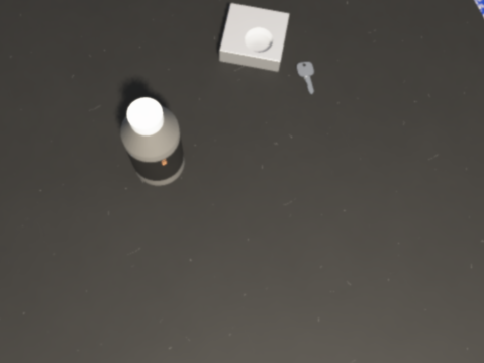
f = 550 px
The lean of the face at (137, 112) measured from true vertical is 90°.
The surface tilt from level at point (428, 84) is 0°.
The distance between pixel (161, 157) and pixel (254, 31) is 21 centimetres.
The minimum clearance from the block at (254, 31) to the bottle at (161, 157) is 11 centimetres.
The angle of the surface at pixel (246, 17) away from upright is 90°.
